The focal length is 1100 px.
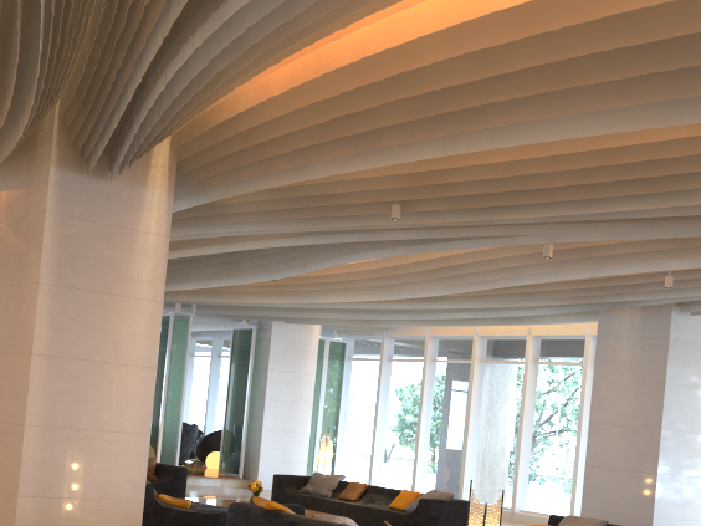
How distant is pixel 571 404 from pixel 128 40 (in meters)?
14.6

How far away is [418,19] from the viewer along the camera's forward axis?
702 centimetres

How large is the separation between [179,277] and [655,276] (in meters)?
7.90

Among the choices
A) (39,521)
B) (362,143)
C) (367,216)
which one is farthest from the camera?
(367,216)

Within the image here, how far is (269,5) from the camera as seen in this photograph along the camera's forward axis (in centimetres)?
585

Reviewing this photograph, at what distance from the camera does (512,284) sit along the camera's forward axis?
47.3 feet

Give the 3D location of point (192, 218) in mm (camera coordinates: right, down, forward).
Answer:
(-1788, -497, 12535)

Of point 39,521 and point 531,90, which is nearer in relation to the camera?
point 531,90

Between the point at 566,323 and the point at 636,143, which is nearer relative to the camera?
the point at 636,143

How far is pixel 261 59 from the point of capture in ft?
24.6

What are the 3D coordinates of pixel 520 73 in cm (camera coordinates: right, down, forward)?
(106, -117, 717)

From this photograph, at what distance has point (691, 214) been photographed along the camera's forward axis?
9.28 meters

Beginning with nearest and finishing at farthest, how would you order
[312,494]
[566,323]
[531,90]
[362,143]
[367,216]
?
[531,90] → [362,143] → [367,216] → [312,494] → [566,323]

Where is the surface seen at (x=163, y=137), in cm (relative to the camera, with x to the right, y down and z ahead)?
(-163, -108, 974)

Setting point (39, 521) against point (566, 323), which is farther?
point (566, 323)

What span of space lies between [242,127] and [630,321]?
336 inches

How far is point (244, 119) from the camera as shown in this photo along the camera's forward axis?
9.22m

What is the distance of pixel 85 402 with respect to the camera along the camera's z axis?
32.2ft

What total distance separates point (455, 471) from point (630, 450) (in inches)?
263

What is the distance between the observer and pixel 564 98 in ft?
23.5

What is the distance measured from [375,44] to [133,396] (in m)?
4.39

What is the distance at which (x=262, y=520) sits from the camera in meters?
10.9

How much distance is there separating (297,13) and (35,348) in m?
4.75
